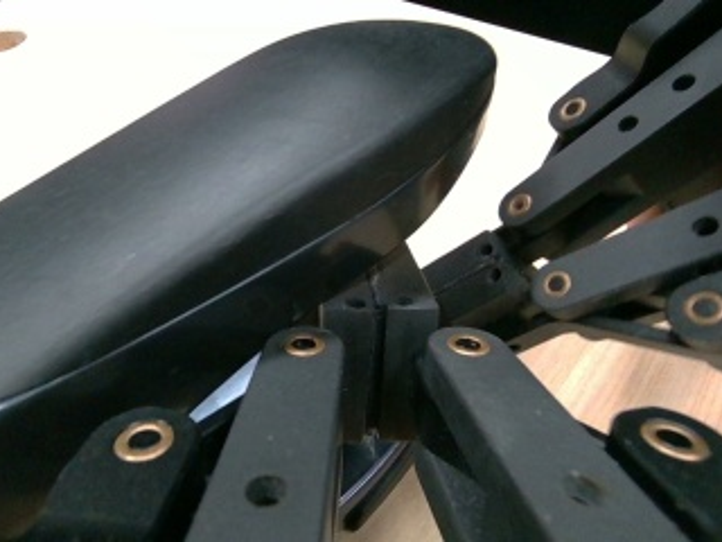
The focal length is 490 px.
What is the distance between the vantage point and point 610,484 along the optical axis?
0.05 m

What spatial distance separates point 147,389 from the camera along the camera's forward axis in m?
0.07

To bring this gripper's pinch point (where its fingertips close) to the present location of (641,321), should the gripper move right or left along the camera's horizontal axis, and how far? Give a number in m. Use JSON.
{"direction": "right", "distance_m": 0.047}

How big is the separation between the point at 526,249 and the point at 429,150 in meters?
0.04

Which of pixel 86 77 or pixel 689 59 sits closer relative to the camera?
pixel 689 59

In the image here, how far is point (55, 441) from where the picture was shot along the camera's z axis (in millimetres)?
63

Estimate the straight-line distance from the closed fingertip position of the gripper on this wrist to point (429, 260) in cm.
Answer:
7.3

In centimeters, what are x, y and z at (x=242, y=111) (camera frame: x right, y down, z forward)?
(-2.2, -2.9, 8.8)

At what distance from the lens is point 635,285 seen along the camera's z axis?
0.269 ft

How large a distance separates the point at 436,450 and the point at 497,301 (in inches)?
1.48

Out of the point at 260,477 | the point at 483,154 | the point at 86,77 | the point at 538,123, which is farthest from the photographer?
the point at 86,77

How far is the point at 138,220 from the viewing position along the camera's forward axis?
0.07m

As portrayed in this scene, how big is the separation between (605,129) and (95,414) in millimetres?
99

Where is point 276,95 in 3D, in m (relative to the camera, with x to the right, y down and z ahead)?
(-0.016, -0.032, 0.088)

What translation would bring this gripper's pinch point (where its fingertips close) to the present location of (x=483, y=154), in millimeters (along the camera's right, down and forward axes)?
(55, -56, 120)

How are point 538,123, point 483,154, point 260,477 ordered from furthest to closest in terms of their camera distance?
point 538,123 → point 483,154 → point 260,477

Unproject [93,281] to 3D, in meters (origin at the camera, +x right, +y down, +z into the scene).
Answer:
(-0.039, 0.001, 0.068)

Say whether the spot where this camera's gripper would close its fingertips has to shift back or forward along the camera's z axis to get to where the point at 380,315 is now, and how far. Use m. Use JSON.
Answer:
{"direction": "back", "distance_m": 0.031}

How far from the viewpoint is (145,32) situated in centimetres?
32.5

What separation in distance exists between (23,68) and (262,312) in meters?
0.31

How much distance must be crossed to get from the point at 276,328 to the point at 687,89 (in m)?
0.08

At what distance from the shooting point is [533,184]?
4.02 inches

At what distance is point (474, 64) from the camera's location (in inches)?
3.38

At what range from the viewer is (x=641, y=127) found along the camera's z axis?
0.09 metres

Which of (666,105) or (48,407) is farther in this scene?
(666,105)

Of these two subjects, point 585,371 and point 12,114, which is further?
point 12,114

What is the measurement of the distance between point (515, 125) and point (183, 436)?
23.6cm
